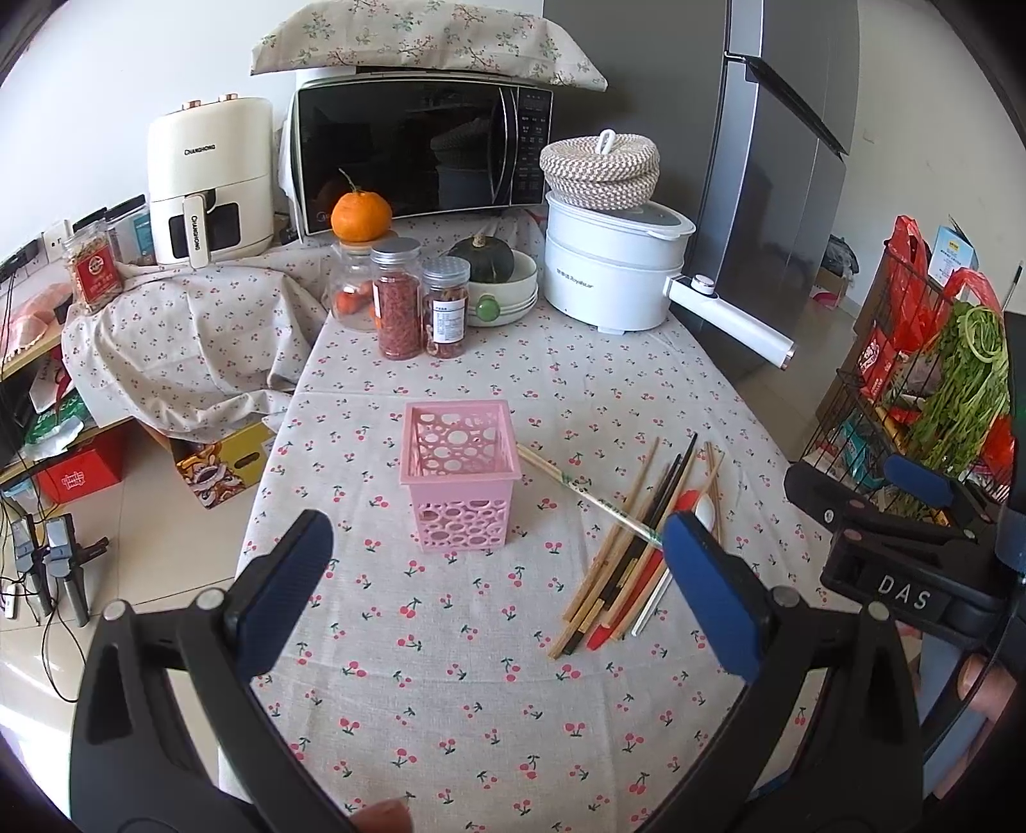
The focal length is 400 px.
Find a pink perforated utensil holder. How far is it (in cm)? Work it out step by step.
Location: (461, 464)
Edges: (458, 401), (461, 550)
Size in pixels = √((461 - 458)² + (550 - 401)²) = 149 px
Actual size ≈ 11.7 cm
Distance from the camera = focal length · actual size / size in pixels = 400 · 11.7 / 149 = 31.4 cm
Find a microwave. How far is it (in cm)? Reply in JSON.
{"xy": [440, 143], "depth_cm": 53.6}
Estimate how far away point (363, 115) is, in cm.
44.3
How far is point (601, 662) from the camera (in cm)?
23.2
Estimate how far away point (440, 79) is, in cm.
45.5
